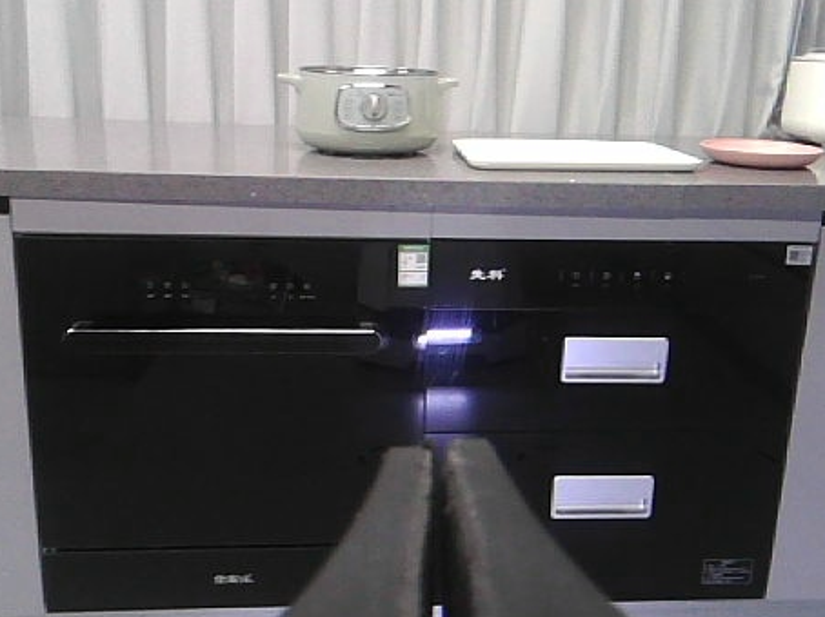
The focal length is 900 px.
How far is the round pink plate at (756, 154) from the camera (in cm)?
140.3
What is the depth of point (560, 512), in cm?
144.9
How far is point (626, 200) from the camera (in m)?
1.292
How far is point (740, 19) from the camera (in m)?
1.839
